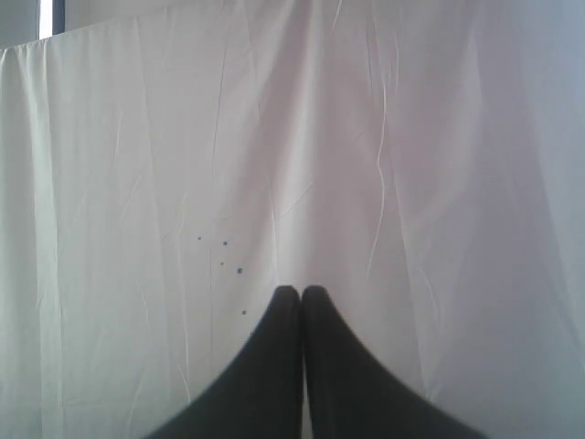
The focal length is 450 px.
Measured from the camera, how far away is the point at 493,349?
2.434 feet

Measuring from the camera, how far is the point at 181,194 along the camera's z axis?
0.962m

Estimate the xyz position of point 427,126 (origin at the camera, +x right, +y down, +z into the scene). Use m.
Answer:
(0.244, -0.132, 0.811)

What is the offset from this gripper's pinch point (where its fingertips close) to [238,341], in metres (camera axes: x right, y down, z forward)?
(-0.107, 0.246, 0.773)

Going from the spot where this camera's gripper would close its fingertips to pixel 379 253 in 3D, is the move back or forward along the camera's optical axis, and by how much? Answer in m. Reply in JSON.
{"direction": "forward", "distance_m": 0.694}

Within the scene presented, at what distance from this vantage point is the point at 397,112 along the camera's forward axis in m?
0.830

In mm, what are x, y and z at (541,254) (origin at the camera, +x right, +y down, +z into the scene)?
(403, 88, 732)

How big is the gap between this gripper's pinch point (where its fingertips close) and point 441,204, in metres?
0.718

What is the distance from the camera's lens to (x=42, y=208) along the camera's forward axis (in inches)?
42.05

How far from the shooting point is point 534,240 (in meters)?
0.738

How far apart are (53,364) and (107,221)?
34.1 centimetres

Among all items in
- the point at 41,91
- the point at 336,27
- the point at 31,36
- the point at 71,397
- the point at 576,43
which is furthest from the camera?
the point at 31,36

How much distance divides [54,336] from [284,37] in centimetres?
82.7

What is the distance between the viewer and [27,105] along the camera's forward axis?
110.9 centimetres

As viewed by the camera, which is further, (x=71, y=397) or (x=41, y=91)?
(x=41, y=91)

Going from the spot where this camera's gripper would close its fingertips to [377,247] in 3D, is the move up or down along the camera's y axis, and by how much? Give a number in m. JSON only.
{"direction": "down", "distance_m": 0.052}

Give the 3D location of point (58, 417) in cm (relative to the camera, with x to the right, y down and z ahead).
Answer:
(-51.2, 47.9, 100.0)

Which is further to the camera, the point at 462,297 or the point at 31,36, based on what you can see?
the point at 31,36

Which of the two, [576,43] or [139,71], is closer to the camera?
[576,43]

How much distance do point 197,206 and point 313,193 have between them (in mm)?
254

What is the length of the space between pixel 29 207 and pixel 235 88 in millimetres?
580

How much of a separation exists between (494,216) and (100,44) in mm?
936

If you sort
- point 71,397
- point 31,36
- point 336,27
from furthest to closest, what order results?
1. point 31,36
2. point 71,397
3. point 336,27

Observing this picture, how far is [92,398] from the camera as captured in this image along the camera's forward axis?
97.8 cm

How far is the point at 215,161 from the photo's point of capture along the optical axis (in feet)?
3.095

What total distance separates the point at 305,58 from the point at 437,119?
0.283 metres

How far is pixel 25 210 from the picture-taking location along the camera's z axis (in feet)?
3.555
